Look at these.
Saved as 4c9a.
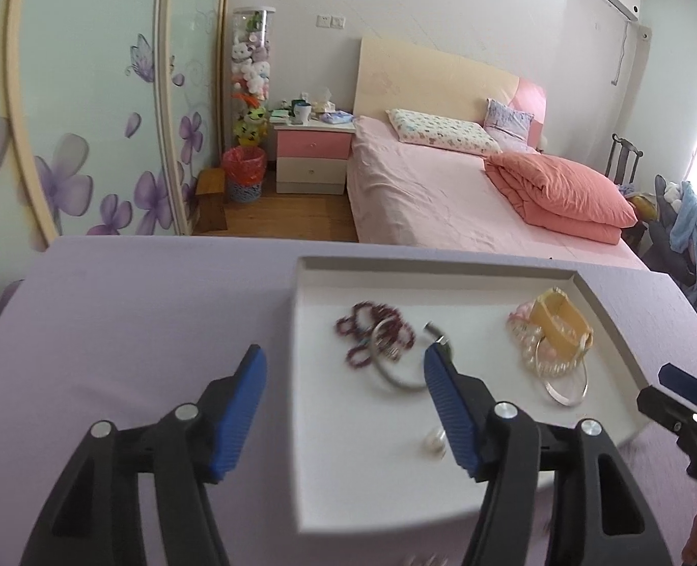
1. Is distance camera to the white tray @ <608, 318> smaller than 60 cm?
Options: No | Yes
Yes
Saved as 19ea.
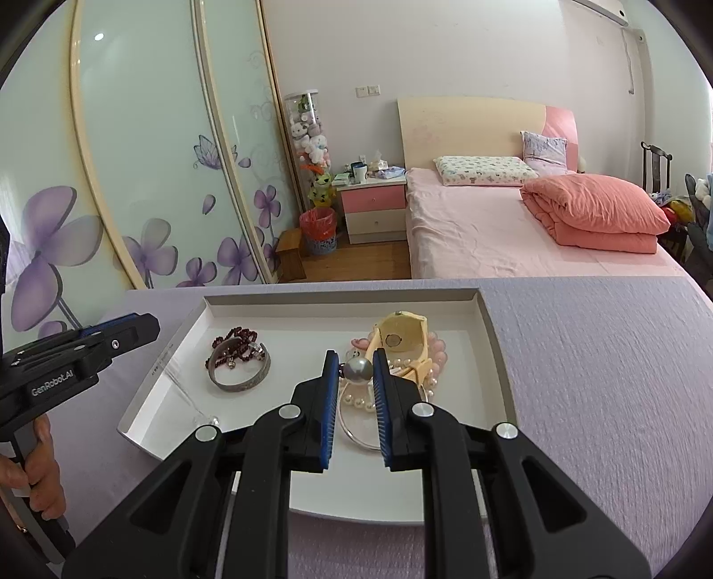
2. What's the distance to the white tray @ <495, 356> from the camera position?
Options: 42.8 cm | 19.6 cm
19.6 cm
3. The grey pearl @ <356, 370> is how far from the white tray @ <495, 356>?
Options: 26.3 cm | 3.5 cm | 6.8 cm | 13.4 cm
13.4 cm
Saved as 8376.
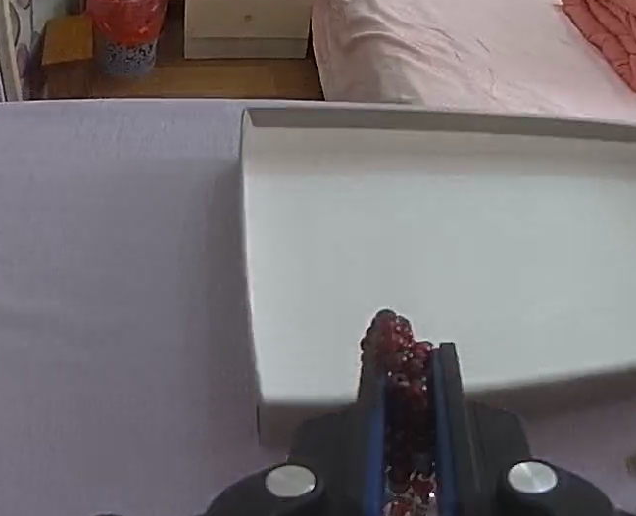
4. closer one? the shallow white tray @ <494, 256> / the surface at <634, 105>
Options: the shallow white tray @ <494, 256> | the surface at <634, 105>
the shallow white tray @ <494, 256>
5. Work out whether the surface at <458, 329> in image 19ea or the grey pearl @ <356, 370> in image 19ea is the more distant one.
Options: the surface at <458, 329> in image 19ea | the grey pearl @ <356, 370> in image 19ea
the surface at <458, 329> in image 19ea
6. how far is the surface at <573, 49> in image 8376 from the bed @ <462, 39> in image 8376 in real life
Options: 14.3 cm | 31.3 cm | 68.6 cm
31.3 cm
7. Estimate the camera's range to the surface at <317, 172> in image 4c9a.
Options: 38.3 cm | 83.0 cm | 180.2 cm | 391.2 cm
180.2 cm
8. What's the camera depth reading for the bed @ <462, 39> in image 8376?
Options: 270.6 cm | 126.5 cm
126.5 cm
